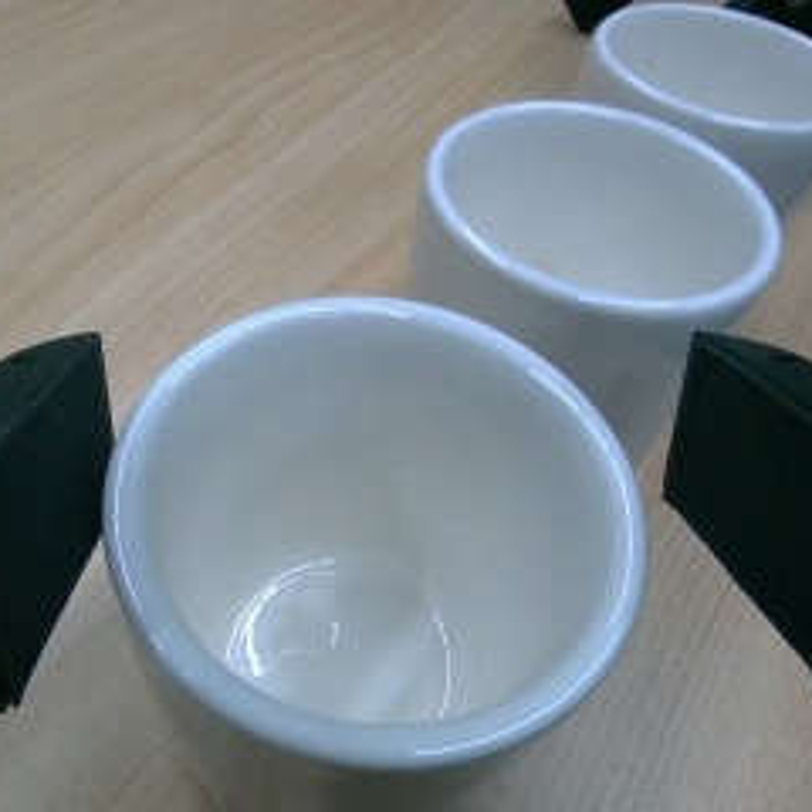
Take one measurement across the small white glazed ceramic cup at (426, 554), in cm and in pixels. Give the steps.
Actual size: about 6.2 cm
Edges: (109, 554), (644, 554)
Size in pixels = 644 - 109 = 535 px
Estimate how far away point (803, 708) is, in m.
0.15
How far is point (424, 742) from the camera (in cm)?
7.1
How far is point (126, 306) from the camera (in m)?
0.21
